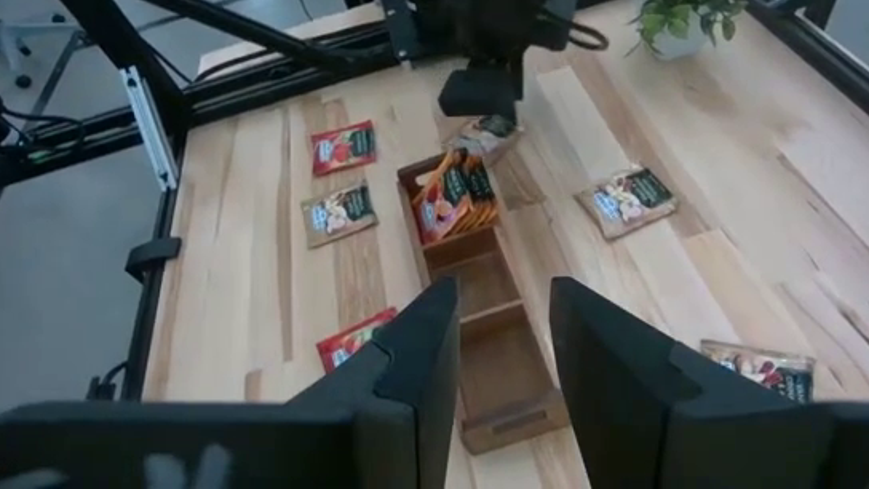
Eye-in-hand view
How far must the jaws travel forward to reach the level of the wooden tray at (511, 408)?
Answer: Around 169 mm to go.
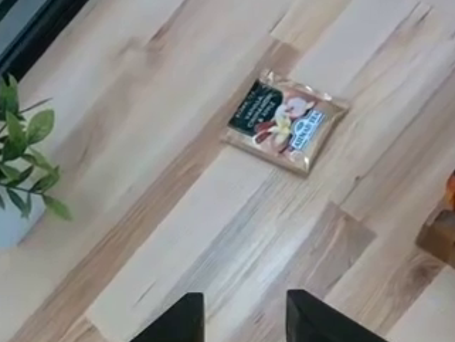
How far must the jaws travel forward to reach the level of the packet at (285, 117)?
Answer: Around 255 mm to go.
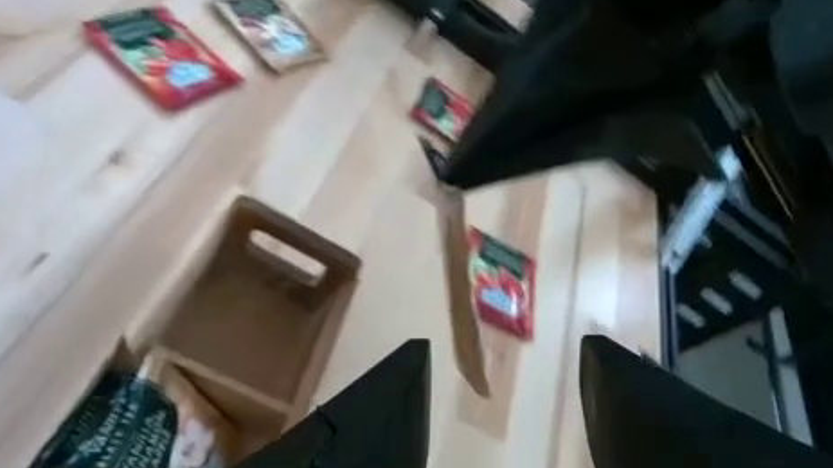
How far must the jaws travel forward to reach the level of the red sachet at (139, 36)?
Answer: Around 298 mm to go.
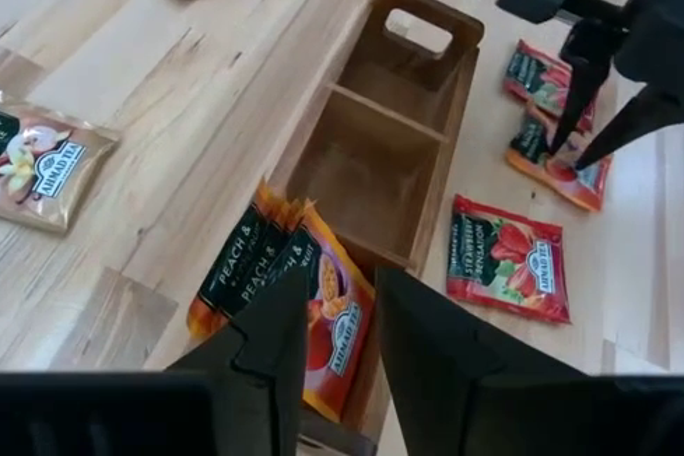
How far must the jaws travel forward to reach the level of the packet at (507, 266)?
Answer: Around 140 mm to go.
